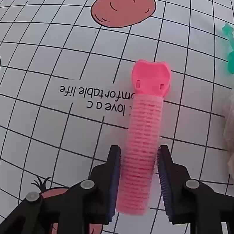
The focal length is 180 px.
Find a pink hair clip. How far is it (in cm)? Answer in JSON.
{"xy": [142, 138], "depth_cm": 11.7}
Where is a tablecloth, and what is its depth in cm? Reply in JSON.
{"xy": [21, 108], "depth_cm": 13.9}
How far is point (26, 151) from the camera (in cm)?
13.0
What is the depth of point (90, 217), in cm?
6.6
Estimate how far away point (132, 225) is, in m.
0.120
